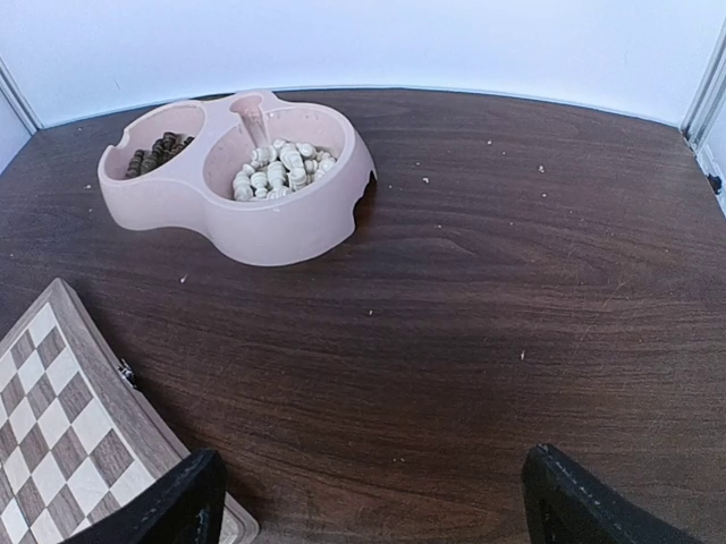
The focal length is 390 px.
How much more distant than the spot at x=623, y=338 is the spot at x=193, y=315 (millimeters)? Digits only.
44
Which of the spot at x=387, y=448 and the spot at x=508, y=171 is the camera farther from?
spot at x=508, y=171
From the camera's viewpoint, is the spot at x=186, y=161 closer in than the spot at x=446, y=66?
Yes
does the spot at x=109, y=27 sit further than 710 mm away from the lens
No
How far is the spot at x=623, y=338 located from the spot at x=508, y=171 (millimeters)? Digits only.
180
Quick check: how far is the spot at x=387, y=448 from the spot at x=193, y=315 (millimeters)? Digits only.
174
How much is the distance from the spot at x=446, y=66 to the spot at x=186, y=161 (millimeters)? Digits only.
319
